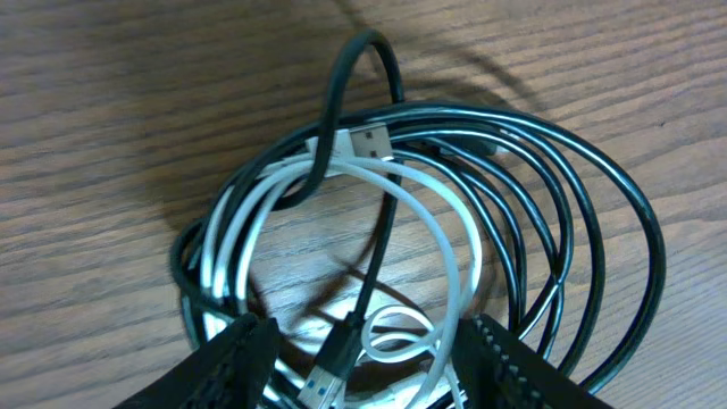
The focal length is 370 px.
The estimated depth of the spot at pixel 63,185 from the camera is 12.2 cm.
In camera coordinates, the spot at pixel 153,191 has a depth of 12.9 cm.
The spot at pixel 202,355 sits 7.0 cm from the camera.
